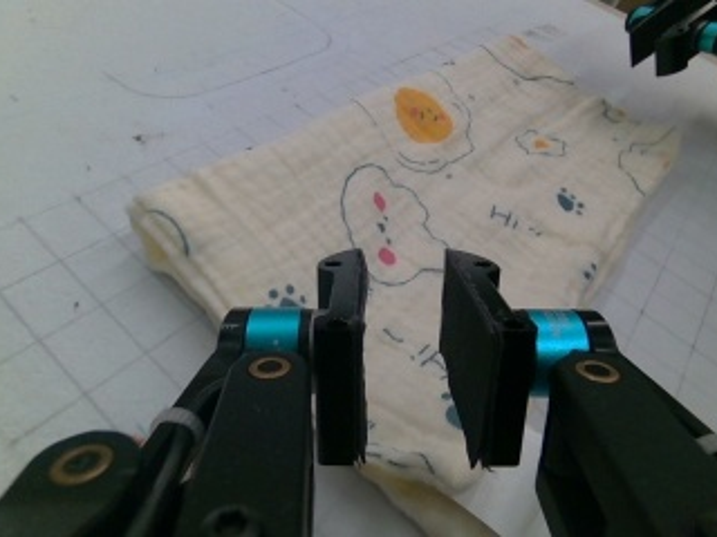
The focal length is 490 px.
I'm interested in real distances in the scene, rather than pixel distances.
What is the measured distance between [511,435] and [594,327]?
0.86 inches

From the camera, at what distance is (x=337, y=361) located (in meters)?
0.078

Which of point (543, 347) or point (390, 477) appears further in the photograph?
point (390, 477)

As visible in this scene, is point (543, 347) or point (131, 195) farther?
point (131, 195)

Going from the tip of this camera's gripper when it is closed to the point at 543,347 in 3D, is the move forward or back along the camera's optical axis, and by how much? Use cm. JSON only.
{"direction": "back", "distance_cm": 3.8}

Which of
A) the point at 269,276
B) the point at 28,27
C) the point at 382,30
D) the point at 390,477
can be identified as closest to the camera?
the point at 390,477

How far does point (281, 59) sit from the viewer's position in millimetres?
281

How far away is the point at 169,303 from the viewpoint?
0.160m

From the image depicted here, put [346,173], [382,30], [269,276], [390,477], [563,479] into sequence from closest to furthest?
[563,479]
[390,477]
[269,276]
[346,173]
[382,30]

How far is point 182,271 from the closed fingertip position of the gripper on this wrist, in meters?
0.080

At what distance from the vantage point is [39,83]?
0.716 feet

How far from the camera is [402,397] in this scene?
0.157m

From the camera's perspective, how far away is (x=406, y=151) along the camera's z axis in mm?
233

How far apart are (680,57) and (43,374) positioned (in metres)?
0.332

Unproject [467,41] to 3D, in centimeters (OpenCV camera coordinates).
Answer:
(8.1, -16.9, 36.1)

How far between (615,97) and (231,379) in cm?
38.0

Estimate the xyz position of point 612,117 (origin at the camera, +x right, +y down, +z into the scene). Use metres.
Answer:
(0.160, -0.095, 0.305)

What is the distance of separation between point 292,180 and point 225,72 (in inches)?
4.03

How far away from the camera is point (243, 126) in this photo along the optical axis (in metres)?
0.231

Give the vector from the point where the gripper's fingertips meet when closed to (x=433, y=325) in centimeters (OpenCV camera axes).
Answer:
(1.8, 1.4, 6.6)

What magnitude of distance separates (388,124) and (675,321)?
157 mm

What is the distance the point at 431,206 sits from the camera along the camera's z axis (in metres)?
0.221

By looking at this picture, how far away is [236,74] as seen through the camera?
260mm

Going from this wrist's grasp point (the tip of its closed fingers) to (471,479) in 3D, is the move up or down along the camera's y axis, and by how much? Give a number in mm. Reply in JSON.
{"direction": "down", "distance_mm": 55}

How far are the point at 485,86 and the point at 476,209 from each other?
0.353 ft

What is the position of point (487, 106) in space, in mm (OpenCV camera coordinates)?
(74, -94, 281)

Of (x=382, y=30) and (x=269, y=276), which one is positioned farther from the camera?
(x=382, y=30)
